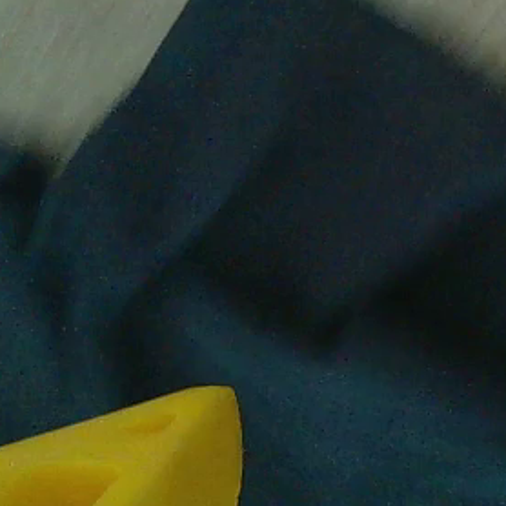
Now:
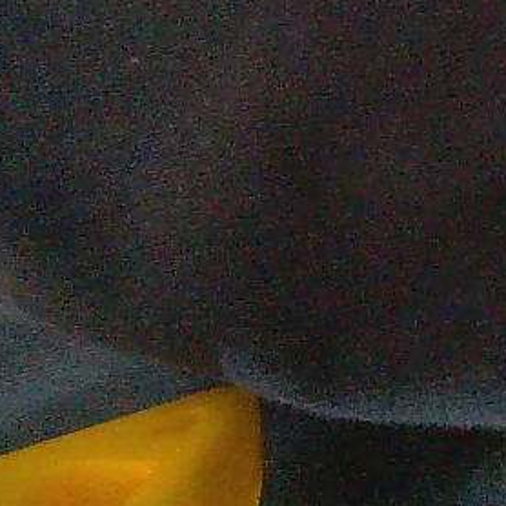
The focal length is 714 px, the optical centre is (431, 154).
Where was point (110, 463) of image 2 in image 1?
on the gripper
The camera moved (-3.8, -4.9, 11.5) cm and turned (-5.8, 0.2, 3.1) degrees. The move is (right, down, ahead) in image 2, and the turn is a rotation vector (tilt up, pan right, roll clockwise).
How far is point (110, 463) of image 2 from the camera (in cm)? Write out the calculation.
Same point in image 1: it moves with the camera, so can't triangulate
Depth by eye ≈ 7.0 cm
